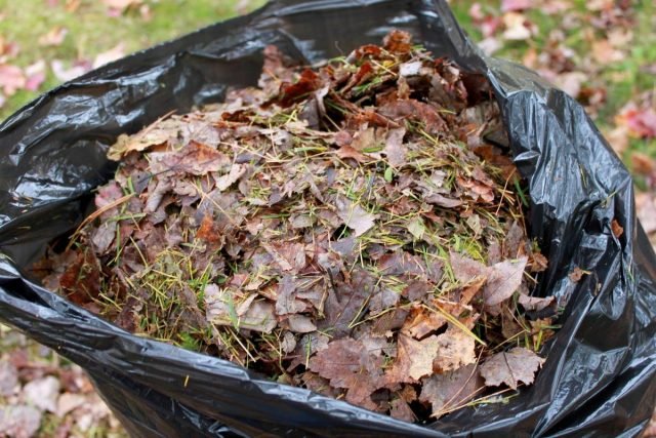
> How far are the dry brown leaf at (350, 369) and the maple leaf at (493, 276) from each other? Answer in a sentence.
The 3D distance between the dry brown leaf at (350, 369) and the maple leaf at (493, 276) comes to 176 mm.
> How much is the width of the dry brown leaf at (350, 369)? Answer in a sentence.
The true width of the dry brown leaf at (350, 369) is 63 mm.
